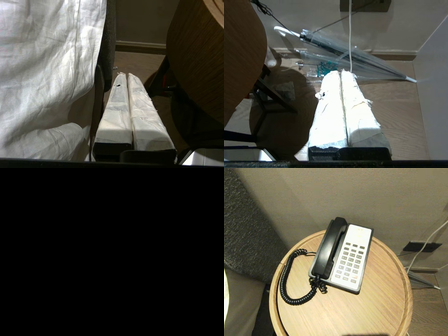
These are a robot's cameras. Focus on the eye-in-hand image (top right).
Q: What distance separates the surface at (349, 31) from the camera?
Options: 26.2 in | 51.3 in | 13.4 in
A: 26.2 in
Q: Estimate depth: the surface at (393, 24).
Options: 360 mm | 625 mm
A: 625 mm
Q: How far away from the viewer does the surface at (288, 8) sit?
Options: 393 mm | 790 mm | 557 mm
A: 557 mm
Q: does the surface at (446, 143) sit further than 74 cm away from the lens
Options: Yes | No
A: No
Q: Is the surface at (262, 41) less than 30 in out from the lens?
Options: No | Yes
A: Yes
